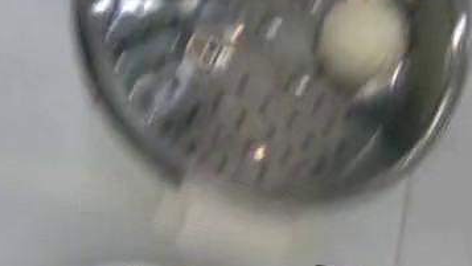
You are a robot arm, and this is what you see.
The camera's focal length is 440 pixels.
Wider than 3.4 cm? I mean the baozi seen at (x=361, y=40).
yes
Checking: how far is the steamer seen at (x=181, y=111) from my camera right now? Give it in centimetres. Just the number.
33.3
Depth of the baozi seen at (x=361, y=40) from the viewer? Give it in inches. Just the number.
13.9
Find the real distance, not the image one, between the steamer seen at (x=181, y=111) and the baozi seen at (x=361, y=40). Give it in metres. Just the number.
0.158
